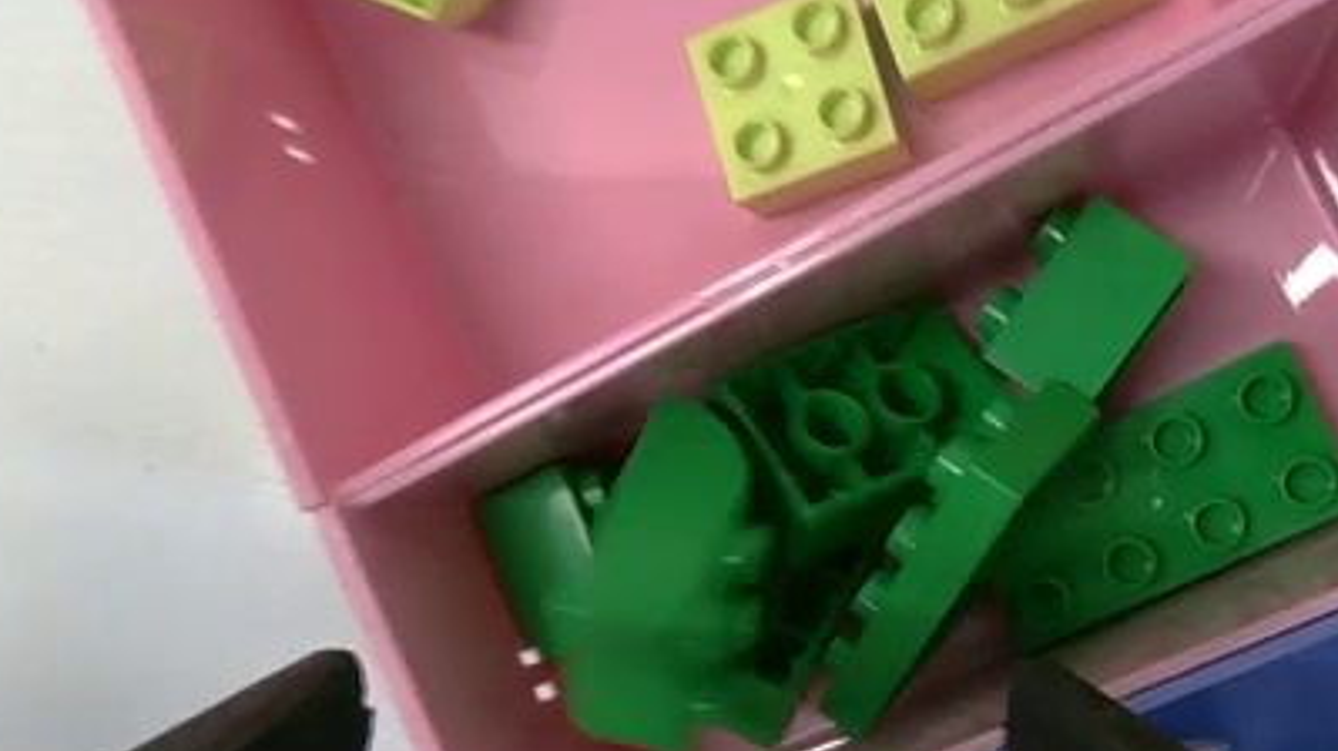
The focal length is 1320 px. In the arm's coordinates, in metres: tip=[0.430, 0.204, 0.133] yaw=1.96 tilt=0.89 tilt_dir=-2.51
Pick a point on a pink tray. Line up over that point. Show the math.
Pink tray: pixel (474, 243)
Spot straight below the gripper: (825, 629)
Gap right in the picture ≈ -0.081 m
Gap up in the picture ≈ 0.074 m
Picture right, in the arm's axes = (cos(yaw), sin(yaw)) = (cos(1.96), sin(1.96)) = (-0.379, 0.925)
Picture up, in the arm's axes = (-sin(yaw), cos(yaw)) = (-0.925, -0.379)
Move = gap right * picture right + gap up * picture up = -0.081 * (-0.379, 0.925) + 0.074 * (-0.925, -0.379) = (-0.038, -0.103) m
New position = tip + move = (0.430, 0.204) + (-0.038, -0.103) = (0.392, 0.101) m
Distance to move = sqrt((-0.038)^2 + (-0.103)^2) = 0.110 m
Lined up to begin with (within 0.02 m)? 0.110 >= 0.02, so no
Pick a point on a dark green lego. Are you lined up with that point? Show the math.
Dark green lego: pixel (1108, 279)
Spot straight below the gripper: (825, 629)
Gap right in the picture ≈ 0.045 m
Gap up in the picture ≈ 0.057 m
Picture right, in the arm's axes = (cos(yaw), sin(yaw)) = (cos(1.96), sin(1.96)) = (-0.379, 0.925)
Picture up, in the arm's axes = (-sin(yaw), cos(yaw)) = (-0.925, -0.379)
Move = gap right * picture right + gap up * picture up = 0.045 * (-0.379, 0.925) + 0.057 * (-0.925, -0.379) = (-0.070, 0.020) m
New position = tip + move = (0.430, 0.204) + (-0.070, 0.020) = (0.360, 0.224) m
Distance to move = sqrt((-0.070)^2 + 0.020^2) = 0.073 m
Lined up (within 0.02 m)? 0.073 >= 0.02, so no
